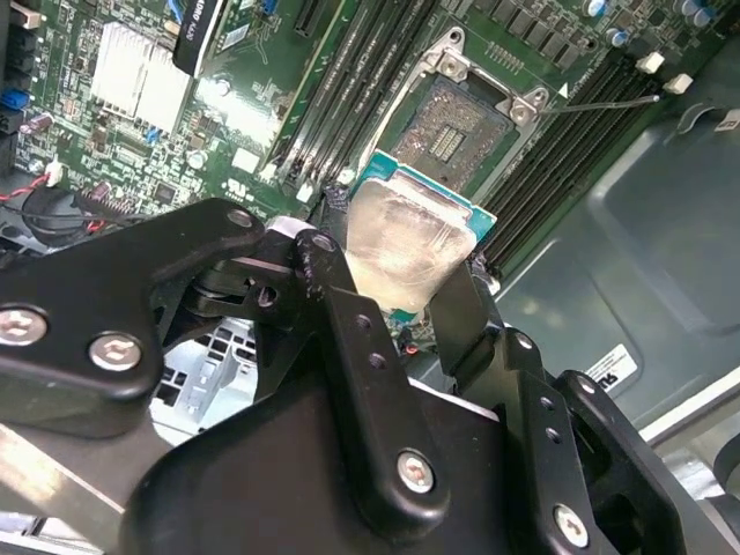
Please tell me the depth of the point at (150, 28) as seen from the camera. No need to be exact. 229 mm.
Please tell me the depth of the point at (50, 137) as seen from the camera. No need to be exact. 262 mm.
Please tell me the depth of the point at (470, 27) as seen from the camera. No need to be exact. 226 mm.
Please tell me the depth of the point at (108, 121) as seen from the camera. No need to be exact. 256 mm.
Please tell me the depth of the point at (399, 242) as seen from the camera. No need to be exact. 145 mm.
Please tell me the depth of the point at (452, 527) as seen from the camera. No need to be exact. 65 mm.
